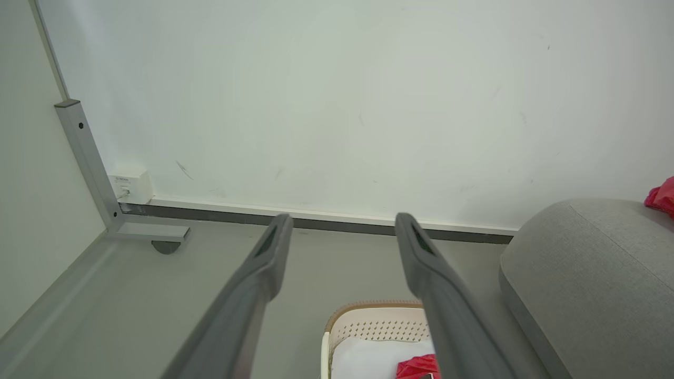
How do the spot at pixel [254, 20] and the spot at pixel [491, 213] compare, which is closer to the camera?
the spot at pixel [254, 20]

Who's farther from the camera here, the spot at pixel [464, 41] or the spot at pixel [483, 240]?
the spot at pixel [483, 240]

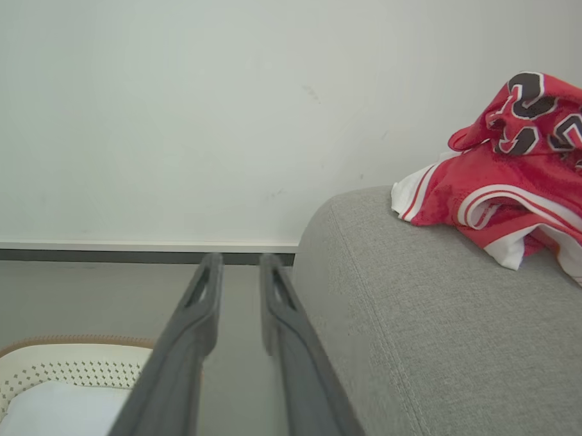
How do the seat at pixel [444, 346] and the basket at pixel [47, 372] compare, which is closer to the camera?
the seat

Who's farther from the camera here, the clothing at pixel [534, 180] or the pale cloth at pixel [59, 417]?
the pale cloth

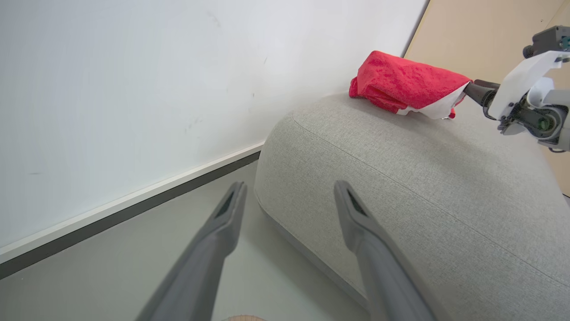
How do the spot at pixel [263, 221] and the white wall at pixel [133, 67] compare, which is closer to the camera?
the white wall at pixel [133, 67]

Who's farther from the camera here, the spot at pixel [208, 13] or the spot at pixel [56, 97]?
the spot at pixel [208, 13]

